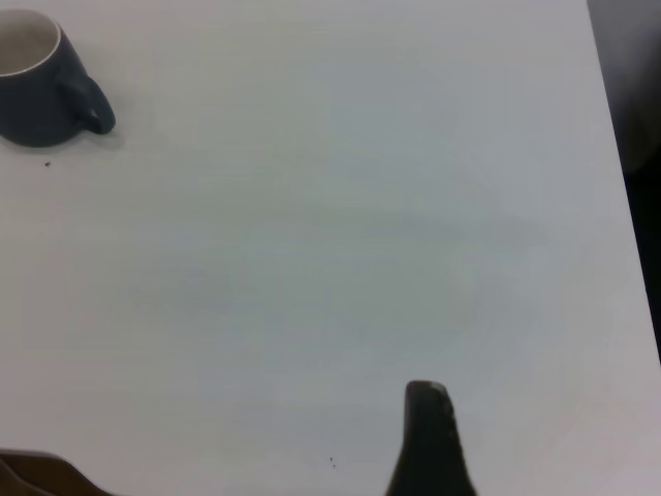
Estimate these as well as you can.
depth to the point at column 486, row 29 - 656 mm
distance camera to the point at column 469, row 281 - 517 mm
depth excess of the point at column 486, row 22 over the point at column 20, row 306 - 166 mm
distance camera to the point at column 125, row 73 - 610 mm
